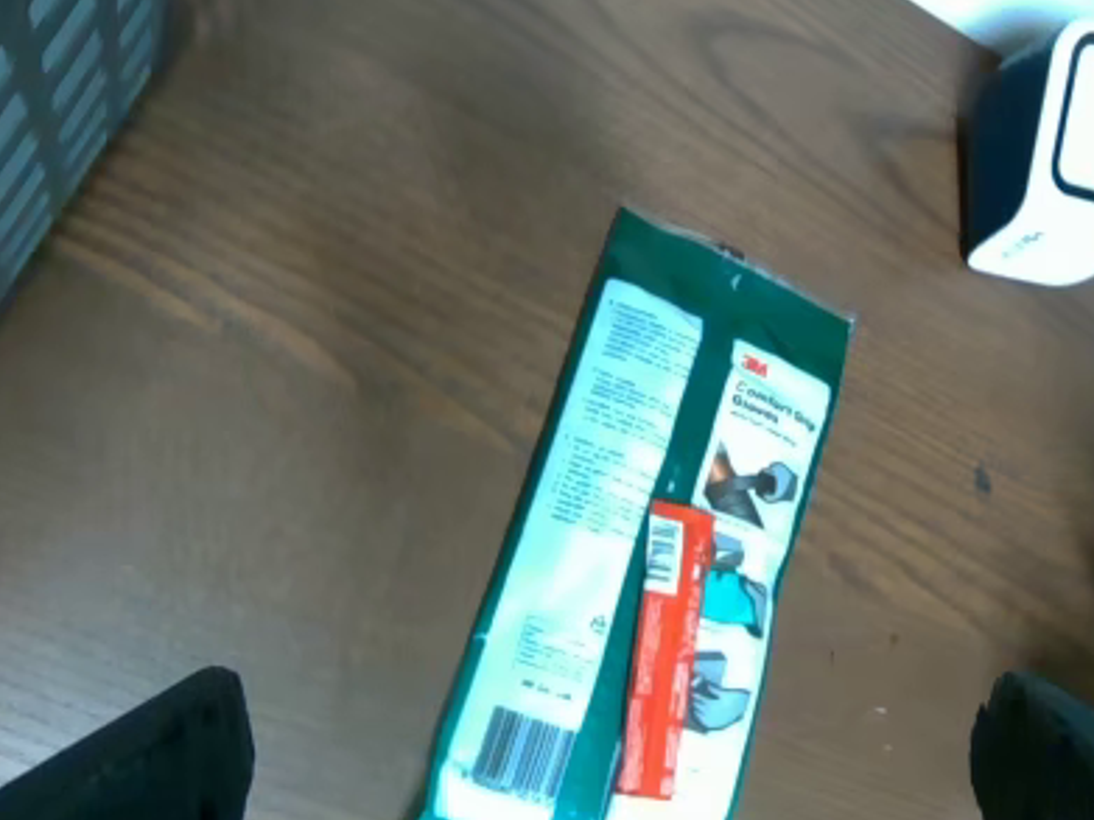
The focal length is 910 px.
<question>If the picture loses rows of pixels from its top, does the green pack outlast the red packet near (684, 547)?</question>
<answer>no</answer>
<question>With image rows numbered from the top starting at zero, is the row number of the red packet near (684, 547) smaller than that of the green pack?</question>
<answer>no</answer>
